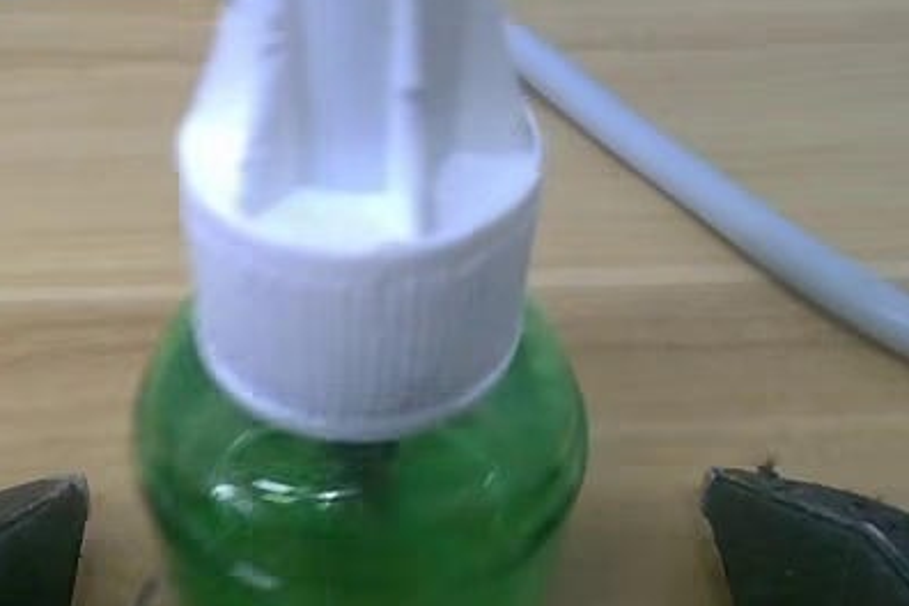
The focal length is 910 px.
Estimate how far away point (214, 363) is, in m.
0.07
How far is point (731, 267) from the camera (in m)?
0.13
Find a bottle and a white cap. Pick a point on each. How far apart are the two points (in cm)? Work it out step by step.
Bottle: pixel (363, 416), depth ≈ 6.2 cm
White cap: pixel (359, 143), depth ≈ 5.5 cm
Offset across the image ≈ 1.6 cm
Depth offset = 6.2 - 5.5 = 0.7 cm
Straight-line distance = sqrt(offset across the image^2 + depth offset^2) = sqrt(1.6^2 + 0.7^2) = 1.7 cm
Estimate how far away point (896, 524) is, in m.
0.07
